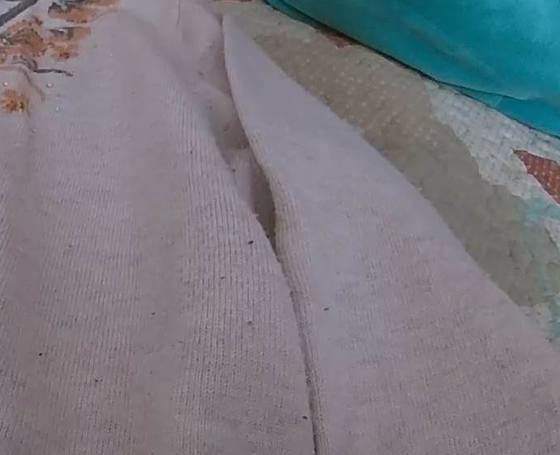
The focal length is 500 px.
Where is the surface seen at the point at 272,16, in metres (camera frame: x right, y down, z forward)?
(0.003, -0.145, 0.326)

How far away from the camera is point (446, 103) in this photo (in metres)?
0.297

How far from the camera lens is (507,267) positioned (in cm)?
20.8

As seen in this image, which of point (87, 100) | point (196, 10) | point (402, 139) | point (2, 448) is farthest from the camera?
point (196, 10)

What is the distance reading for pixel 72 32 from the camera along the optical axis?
0.248m

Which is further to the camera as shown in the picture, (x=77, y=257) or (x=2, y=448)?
(x=77, y=257)

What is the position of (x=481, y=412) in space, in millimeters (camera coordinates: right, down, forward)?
(62, 49, 132)

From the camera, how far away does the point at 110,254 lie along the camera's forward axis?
136mm

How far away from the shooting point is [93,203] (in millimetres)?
149

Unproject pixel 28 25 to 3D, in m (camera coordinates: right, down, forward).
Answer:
(-0.131, -0.122, 0.244)

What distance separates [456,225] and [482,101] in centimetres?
14.4

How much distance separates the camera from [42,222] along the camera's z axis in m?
0.138

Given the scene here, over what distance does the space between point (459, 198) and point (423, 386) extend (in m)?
0.124

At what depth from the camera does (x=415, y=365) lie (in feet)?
0.441

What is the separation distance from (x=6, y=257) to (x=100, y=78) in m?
0.112

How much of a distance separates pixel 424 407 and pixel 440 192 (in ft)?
0.411

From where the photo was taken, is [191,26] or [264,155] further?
[191,26]

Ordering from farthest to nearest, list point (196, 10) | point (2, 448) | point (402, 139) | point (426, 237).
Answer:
1. point (196, 10)
2. point (402, 139)
3. point (426, 237)
4. point (2, 448)

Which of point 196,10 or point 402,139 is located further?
point 196,10

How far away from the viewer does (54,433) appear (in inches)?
3.74

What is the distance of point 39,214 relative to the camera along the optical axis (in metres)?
0.140

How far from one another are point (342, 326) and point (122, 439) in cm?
6.5

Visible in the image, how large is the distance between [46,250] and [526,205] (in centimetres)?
23.6
